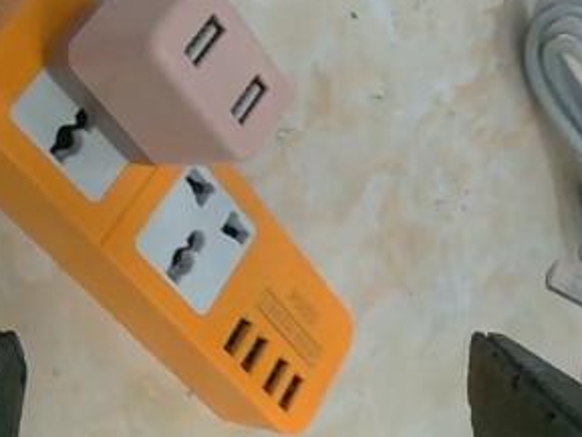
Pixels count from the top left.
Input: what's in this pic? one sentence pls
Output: An orange power strip with a pink USB adapter plugged into it lies on a mottled beige surface, with a coiled grey cable at the right and dark gripper fingers at the bottom corners.
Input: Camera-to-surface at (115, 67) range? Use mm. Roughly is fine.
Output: approx. 194 millimeters
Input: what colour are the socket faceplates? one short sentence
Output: The socket faceplates are white.
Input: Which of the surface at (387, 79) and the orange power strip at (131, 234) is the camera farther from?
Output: the surface at (387, 79)
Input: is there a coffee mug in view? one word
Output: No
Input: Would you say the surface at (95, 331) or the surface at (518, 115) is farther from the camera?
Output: the surface at (518, 115)
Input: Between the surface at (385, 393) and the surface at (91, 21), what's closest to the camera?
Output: the surface at (91, 21)
